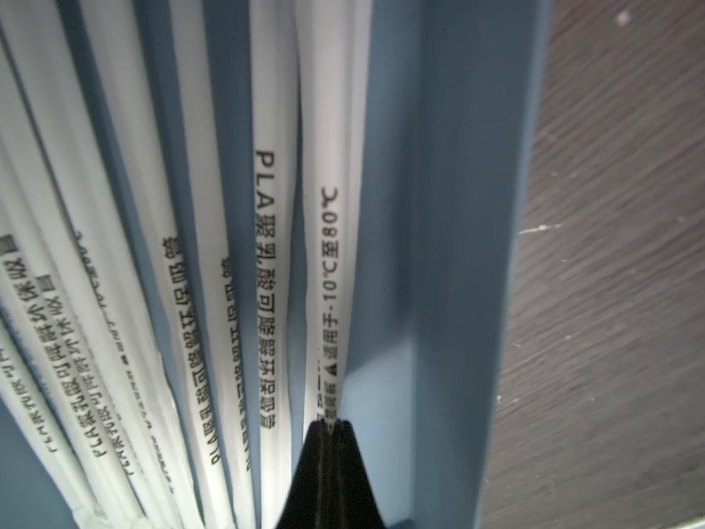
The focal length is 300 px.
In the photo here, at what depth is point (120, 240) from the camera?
3.25 inches

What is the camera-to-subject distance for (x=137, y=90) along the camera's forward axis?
68 millimetres

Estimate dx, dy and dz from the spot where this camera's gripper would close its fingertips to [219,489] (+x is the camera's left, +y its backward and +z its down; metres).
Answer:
(0.053, -0.027, 0.038)

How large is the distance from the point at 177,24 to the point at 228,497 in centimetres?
15.9

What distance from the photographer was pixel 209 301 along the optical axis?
0.294 ft

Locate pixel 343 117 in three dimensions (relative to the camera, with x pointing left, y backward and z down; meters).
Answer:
(0.002, -0.071, -0.033)

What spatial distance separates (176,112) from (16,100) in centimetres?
3.6

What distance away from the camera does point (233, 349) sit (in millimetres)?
97

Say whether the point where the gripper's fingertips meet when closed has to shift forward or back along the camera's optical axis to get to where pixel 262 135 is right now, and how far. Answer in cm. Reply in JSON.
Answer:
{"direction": "back", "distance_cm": 2.2}

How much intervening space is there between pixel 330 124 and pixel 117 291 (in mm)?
79

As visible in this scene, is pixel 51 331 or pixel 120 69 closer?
pixel 120 69

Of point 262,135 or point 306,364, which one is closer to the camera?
point 262,135

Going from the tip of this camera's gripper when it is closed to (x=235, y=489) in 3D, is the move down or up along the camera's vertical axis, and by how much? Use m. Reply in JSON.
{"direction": "down", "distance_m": 0.038}

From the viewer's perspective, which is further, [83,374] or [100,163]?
[83,374]

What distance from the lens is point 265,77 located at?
68 mm

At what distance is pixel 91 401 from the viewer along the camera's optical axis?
0.105 m

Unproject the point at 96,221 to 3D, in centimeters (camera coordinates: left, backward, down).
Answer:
(7.1, -7.9, -1.1)

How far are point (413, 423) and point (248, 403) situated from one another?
6.5 cm

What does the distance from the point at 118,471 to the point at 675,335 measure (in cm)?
21.3

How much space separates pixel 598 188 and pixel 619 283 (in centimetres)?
3.1

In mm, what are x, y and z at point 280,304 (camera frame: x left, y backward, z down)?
(23, -91, 12)

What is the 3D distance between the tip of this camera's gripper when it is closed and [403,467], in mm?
53

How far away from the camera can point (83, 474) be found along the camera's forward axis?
0.394 feet

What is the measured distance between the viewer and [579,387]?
0.364ft

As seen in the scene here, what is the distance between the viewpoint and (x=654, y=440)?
0.120 metres
